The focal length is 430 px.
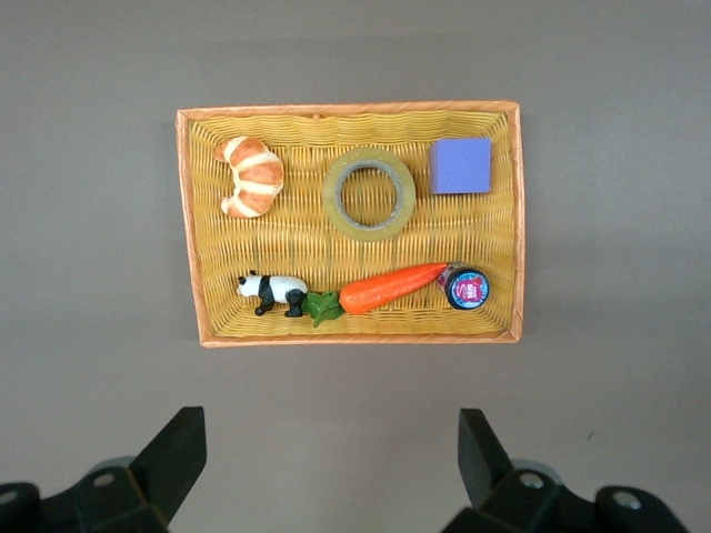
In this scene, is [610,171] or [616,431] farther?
[616,431]

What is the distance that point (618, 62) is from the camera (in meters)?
0.535

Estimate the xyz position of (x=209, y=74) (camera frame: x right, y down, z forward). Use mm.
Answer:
(-190, -250, 544)

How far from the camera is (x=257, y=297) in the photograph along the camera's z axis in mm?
564

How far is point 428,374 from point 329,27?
1.545ft

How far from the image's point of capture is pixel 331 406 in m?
0.601

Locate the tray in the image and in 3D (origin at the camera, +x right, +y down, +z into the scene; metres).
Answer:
(189, 222), at (-0.201, -0.058, 0.508)

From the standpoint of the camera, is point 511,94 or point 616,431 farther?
point 616,431

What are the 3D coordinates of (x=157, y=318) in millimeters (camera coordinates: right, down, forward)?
(-276, 64, 587)

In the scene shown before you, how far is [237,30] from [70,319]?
1.462ft

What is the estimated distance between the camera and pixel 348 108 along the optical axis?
0.487 metres

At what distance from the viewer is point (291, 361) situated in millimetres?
593

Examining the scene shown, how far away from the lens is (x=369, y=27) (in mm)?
535

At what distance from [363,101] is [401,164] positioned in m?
0.110

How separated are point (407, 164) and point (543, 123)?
0.182 m

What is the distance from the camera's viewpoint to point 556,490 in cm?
10.1

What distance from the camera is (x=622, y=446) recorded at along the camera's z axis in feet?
1.974
